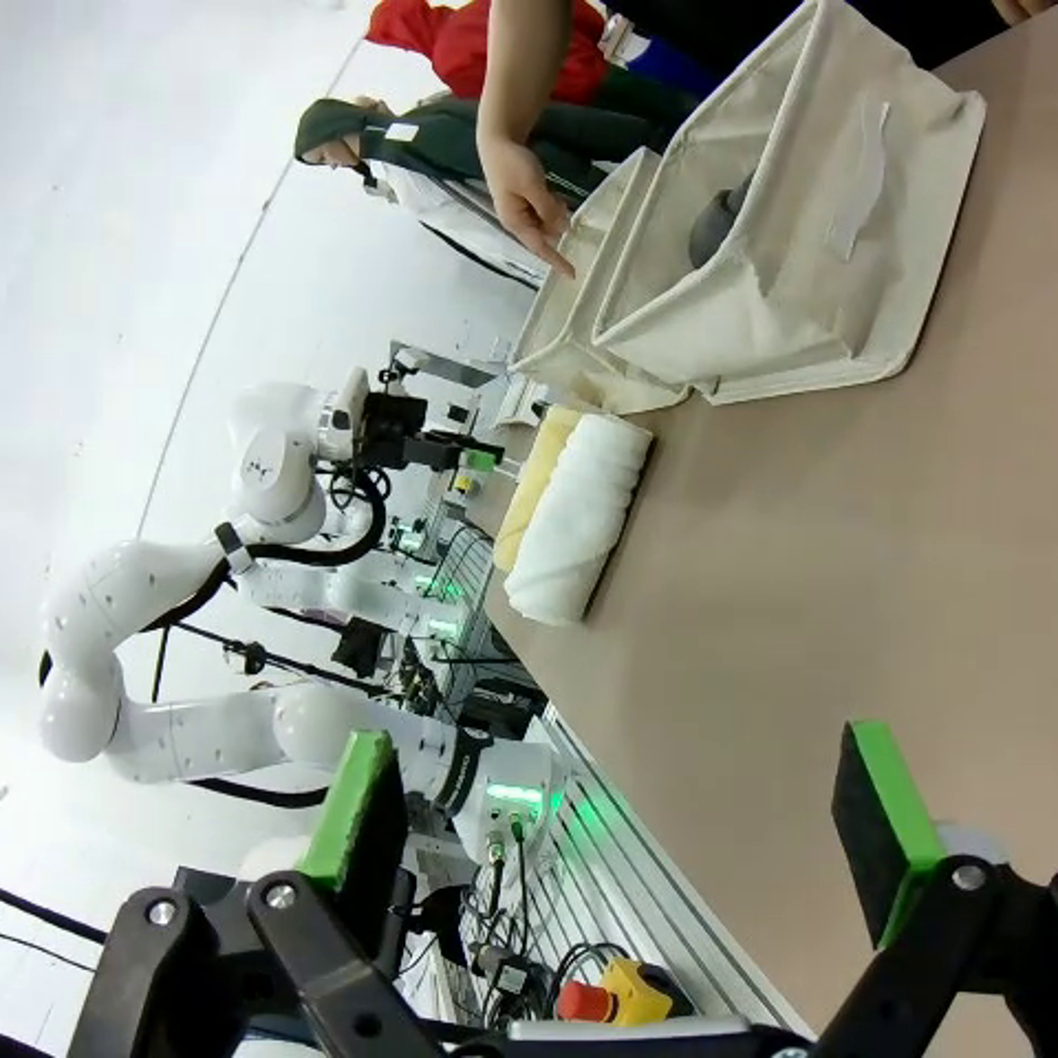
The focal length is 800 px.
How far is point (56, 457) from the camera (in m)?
3.746
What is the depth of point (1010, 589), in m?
0.312
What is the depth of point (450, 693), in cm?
214.8
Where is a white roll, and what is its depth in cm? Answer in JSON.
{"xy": [576, 523], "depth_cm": 74.8}
